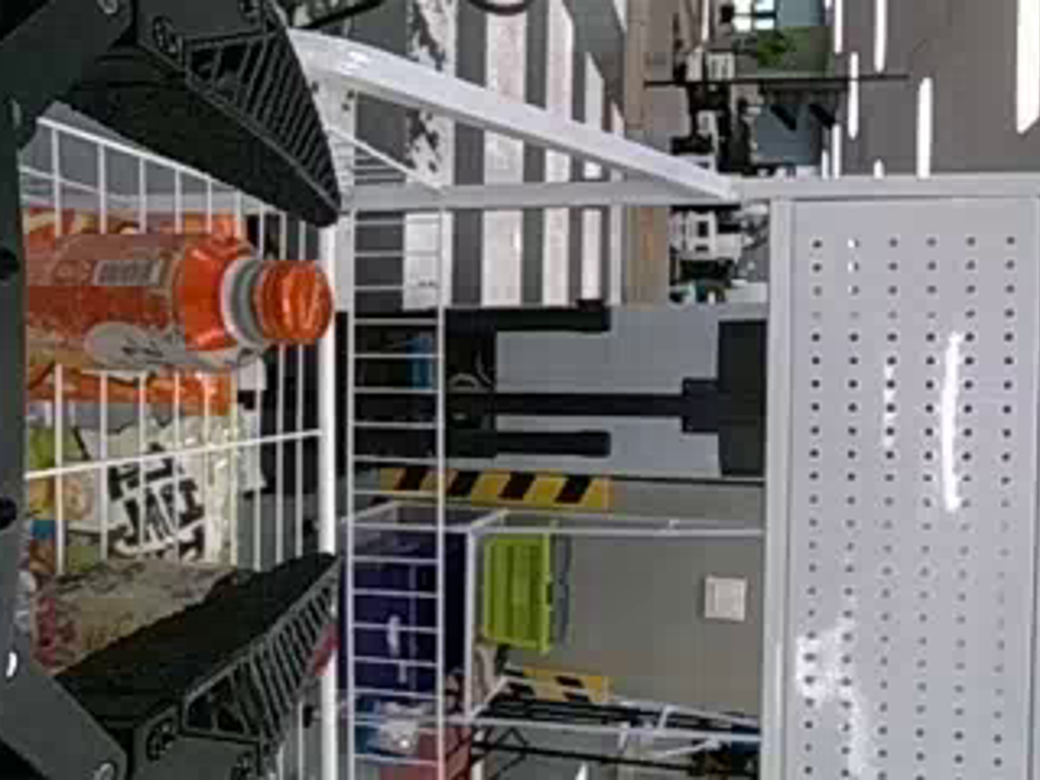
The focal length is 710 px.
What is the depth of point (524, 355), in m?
2.29
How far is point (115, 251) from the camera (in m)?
0.30
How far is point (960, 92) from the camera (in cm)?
460.8
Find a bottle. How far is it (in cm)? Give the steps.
Location: (147, 300)
Opposite edges: (173, 235), (182, 368)
Span in the image = sqrt((182 - 173)^2 + (368 - 235)^2) = 133 px
Actual span ≈ 5.8 cm
Distance = focal length * actual span / span in the image = 710 * 5.8 / 133 = 31.0 cm
